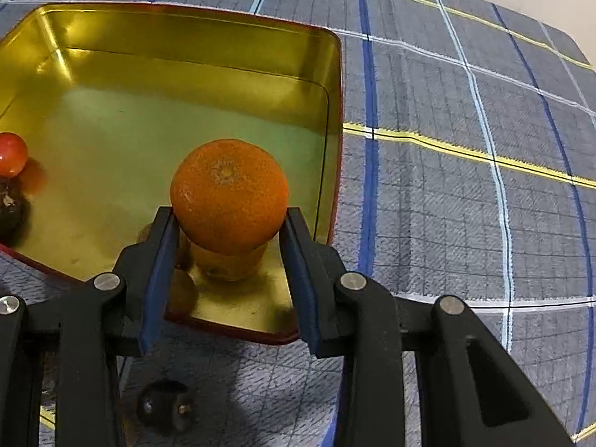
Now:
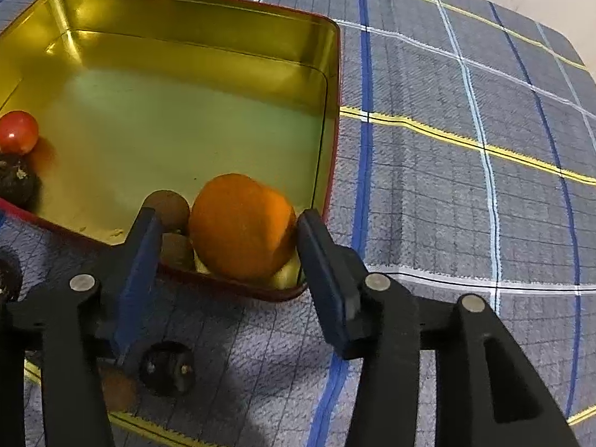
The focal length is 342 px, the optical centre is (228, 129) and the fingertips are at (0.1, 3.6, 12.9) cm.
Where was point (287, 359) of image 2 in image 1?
[290, 394]
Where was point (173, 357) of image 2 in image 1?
[171, 397]
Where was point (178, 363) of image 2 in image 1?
[176, 403]
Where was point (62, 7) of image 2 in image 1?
[50, 25]
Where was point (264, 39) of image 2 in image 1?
[262, 54]
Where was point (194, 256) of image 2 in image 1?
[194, 293]
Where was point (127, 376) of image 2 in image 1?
[126, 412]
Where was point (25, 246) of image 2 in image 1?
[16, 278]
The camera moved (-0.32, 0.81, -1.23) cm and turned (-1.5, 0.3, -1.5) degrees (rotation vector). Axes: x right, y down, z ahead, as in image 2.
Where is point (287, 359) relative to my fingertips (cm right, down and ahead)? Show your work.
In image 1: (290, 394)
Lens distortion: too large to triangulate
Depth ~ 13.3 cm
Right of the camera ~ 2.8 cm
Down from the camera ~ 10.9 cm
Offset = (right, down, depth) - fingertips = (2.8, 10.9, 13.3) - (0.1, 3.6, 12.9) = (2.7, 7.3, 0.4) cm
Would closing now pinch that exact spot? no
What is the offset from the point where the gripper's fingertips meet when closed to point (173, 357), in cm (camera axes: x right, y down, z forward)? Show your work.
In image 1: (171, 397)
Lens distortion: too large to triangulate
Depth ~ 11.9 cm
Right of the camera ~ -2.3 cm
Down from the camera ~ 9.6 cm
Offset = (right, down, depth) - fingertips = (-2.3, 9.6, 11.9) - (0.1, 3.6, 12.9) = (-2.4, 6.0, -1.0) cm
Would closing now pinch that exact spot? no
